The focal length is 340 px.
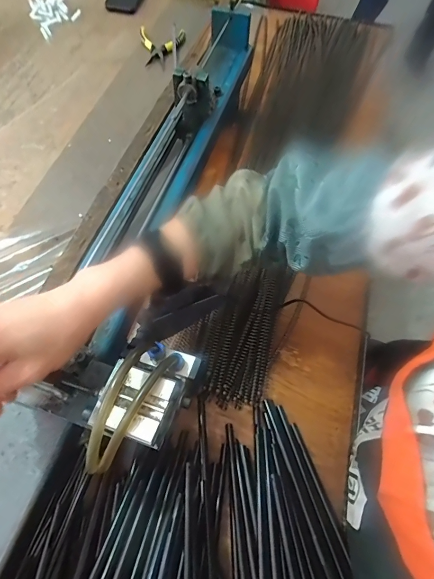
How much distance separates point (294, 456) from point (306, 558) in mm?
97

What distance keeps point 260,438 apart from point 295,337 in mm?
141

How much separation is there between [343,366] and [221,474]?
0.675 feet

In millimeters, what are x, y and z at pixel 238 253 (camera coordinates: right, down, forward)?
(20, -33, 314)

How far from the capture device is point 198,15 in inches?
34.54

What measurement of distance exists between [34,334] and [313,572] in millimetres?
367

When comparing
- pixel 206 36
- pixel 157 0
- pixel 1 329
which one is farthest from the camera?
pixel 157 0

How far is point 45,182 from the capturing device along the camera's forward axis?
591 millimetres

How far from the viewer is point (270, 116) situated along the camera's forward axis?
0.760 meters

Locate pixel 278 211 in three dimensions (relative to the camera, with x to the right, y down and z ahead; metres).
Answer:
(0.054, -0.069, 0.298)

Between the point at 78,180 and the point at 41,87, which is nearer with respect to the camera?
the point at 78,180

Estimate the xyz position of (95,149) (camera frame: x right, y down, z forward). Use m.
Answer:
(-0.227, -0.260, 0.627)

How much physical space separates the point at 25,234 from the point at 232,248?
0.398 metres

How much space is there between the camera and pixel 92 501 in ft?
1.150

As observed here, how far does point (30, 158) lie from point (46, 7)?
537mm

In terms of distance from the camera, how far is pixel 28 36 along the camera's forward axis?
808 millimetres

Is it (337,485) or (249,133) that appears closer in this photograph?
(337,485)

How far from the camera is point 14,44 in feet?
2.603

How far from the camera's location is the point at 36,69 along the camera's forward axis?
0.715 meters

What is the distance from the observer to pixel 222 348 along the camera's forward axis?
418 mm

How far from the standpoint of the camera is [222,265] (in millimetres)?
319

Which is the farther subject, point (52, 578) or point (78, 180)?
point (78, 180)

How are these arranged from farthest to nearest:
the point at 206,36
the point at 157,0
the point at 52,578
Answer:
the point at 157,0, the point at 206,36, the point at 52,578
